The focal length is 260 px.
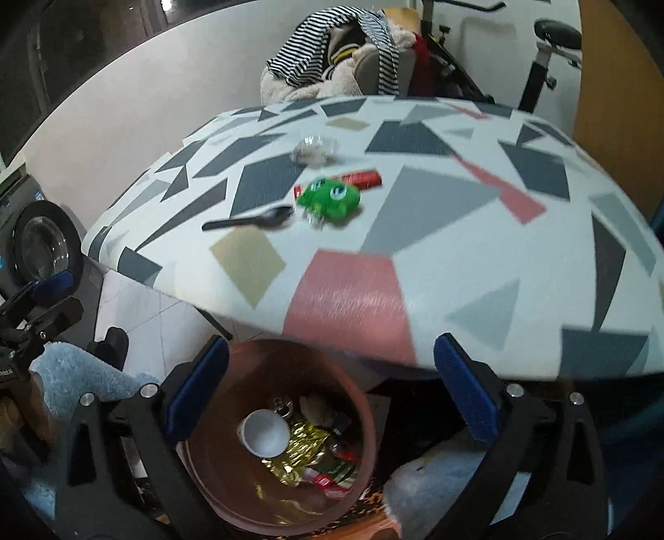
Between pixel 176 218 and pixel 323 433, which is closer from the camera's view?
pixel 176 218

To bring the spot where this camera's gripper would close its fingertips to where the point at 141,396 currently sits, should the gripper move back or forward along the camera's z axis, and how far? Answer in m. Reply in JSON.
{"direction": "back", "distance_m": 0.071}

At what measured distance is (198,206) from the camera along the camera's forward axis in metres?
0.278

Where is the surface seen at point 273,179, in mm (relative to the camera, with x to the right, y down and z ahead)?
(-69, -101, 280)

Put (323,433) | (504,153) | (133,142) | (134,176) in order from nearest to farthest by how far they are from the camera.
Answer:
(504,153) → (323,433) → (133,142) → (134,176)

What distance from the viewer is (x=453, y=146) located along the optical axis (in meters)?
0.275

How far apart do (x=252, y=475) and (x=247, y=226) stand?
0.420m

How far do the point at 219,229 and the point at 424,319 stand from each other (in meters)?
0.202

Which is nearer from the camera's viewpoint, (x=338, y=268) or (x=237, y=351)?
(x=338, y=268)

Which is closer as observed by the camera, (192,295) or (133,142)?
(192,295)

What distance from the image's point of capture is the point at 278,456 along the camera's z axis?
34.3 cm

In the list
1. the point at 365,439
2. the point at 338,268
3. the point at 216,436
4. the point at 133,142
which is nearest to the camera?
the point at 338,268

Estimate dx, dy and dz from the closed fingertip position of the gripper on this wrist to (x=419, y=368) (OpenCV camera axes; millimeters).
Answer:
(49, 22, 5)

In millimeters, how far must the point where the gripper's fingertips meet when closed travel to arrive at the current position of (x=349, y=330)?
23

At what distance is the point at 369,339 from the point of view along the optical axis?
0.477 ft

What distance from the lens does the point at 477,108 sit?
1.300 feet

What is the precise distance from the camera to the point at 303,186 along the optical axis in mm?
256

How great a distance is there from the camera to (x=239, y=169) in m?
0.323

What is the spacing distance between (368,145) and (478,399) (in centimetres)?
31.1

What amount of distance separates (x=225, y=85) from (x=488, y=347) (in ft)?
4.301

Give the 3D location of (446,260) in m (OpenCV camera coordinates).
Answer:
(0.079, -0.004, 0.164)

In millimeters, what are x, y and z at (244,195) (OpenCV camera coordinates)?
(-99, -79, 269)

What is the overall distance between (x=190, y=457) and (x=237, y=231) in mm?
311

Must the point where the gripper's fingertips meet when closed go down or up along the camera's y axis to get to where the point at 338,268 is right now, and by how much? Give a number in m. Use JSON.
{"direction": "up", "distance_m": 0.035}

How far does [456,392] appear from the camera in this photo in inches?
3.25

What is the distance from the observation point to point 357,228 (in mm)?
199

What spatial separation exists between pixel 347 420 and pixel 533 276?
0.382m
